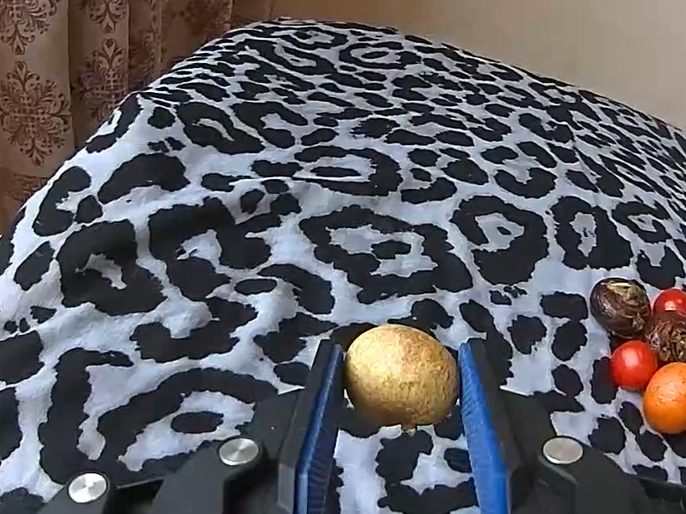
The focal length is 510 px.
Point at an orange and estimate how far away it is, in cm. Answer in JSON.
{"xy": [675, 393], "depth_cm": 22.7}
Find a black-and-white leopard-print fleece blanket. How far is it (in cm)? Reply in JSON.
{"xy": [306, 180], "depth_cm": 30.5}
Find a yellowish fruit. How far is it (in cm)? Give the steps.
Pixel: (403, 378)
Endpoints: (398, 425), (404, 325)
Span in the image = √((404 - 398)² + (425 - 325)²) = 100 px
True span ≈ 2.4 cm
Distance from the camera = focal length × true span / span in the image = 510 × 2.4 / 100 = 12.2 cm
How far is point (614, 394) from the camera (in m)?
0.257
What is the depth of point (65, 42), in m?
0.505
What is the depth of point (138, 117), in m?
0.300
